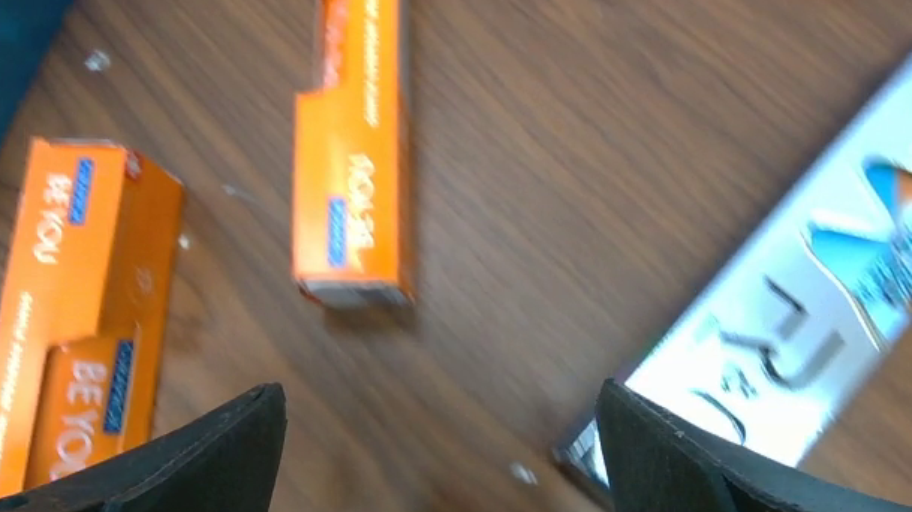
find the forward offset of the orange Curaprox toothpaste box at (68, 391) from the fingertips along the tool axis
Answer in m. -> 0.020
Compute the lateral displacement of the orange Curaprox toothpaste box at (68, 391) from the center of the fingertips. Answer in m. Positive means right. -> -0.118
